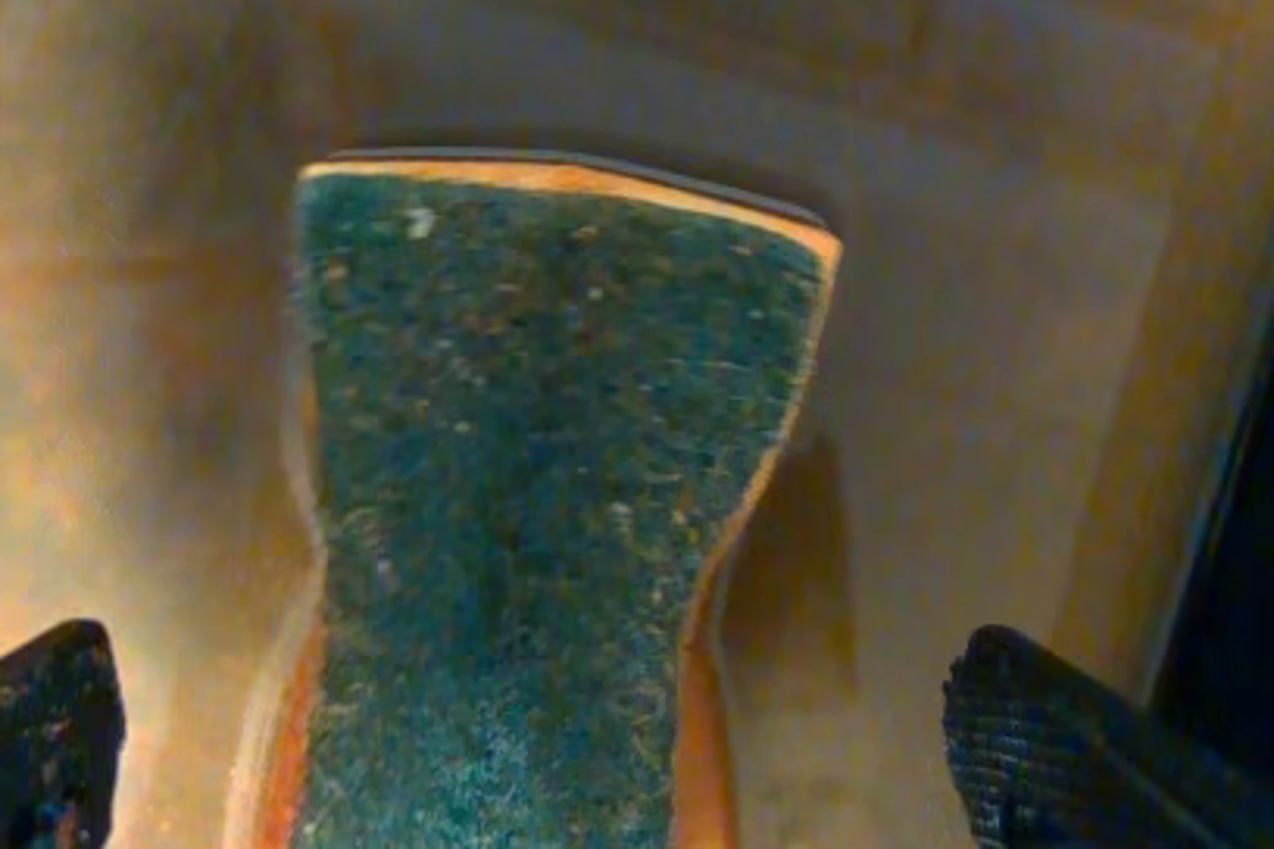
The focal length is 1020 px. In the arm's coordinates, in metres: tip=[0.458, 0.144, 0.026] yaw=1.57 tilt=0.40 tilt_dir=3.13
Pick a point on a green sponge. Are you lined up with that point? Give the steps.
Green sponge: at (566, 307)
Where the gripper would land: (526, 655)
Gap right in the image ≈ 0.004 m
Gap up in the image ≈ 0.035 m
Image right, in the arm's axes = (cos(yaw), sin(yaw)) = (cos(1.57), sin(1.57)) = (0.001, 1.000)
Image up, in the arm's axes = (-sin(yaw), cos(yaw)) = (-1.000, 0.001)
Move = gap right * image right + gap up * image up = 0.004 * (0.001, 1.000) + 0.035 * (-1.000, 0.001) = (-0.035, 0.004) m
New position = tip + move = (0.458, 0.144) + (-0.035, 0.004) = (0.423, 0.148) m
Length of the move = sqrt((-0.035)^2 + 0.004^2) = 0.035 m
Lined up (within 0.02 m)? 0.035 >= 0.02, so no
